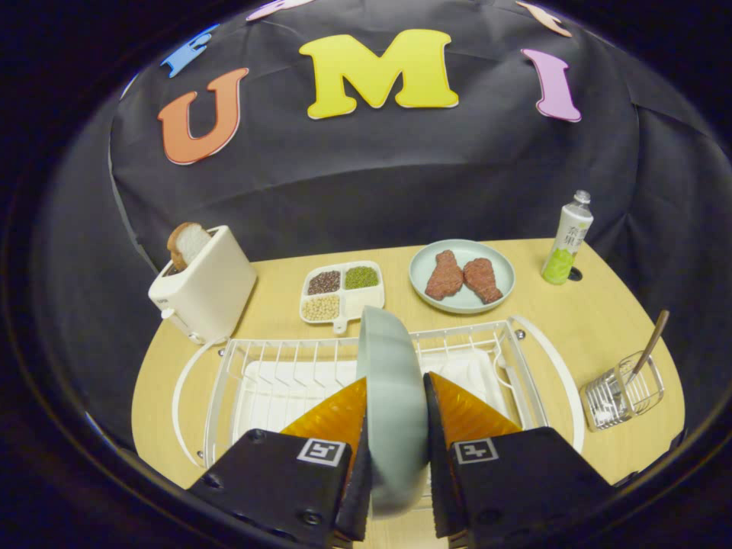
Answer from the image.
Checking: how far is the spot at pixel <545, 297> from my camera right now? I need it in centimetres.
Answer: 37.9 cm
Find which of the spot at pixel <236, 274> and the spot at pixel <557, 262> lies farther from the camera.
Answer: the spot at pixel <236, 274>
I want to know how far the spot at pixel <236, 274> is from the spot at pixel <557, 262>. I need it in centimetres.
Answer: 63.4 cm
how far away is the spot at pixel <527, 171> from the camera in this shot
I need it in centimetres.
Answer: 49.6 cm
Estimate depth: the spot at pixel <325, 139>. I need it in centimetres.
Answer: 48.3 cm
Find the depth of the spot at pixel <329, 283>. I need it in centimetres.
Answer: 50.0 cm
